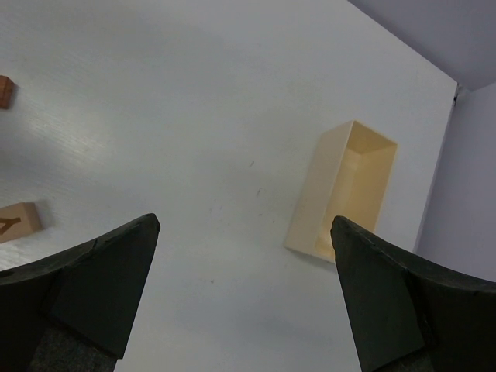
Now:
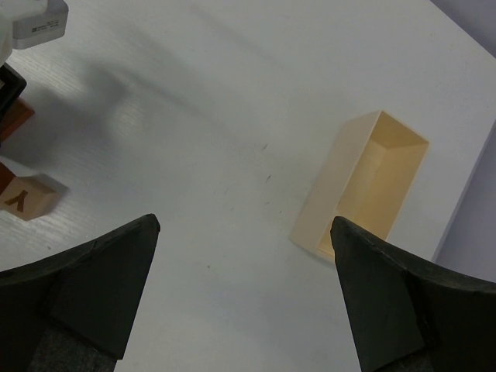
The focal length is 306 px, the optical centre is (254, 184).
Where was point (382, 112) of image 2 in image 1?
[354, 122]
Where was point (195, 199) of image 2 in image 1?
[193, 218]
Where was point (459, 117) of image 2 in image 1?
[419, 120]
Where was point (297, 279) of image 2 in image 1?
[295, 284]
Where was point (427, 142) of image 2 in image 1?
[395, 144]
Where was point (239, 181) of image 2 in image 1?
[232, 197]
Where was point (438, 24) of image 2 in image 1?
[389, 42]
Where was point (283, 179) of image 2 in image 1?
[272, 191]
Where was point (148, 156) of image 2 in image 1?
[144, 182]
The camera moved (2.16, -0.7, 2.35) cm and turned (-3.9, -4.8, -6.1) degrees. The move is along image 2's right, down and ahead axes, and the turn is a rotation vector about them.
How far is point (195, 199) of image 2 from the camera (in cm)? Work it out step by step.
In image 1: (193, 218)
Lens distortion: small
Without the rotation = (193, 218) rotated by (3.9, 4.8, 6.1) degrees = (217, 192)
Shift in x = 217 - 195 = 22 px
Pixels from centre = 217 - 254 = -37 px
Depth = (focal length * move right - pixels from centre * move ahead) / shift = (306 * 2.16 - (-37) * 2.35) / 22 = (660.96 - (-86.95)) / 22 = 747.91 / 22 = 34.0 cm
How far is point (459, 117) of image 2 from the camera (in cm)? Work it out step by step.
In image 1: (419, 120)
Lens distortion: small
Without the rotation = (419, 120) rotated by (3.9, 4.8, 6.1) degrees = (464, 115)
Shift in x = 464 - 459 = 5 px, too small to triangulate
Depth by eye: about 43.1 cm
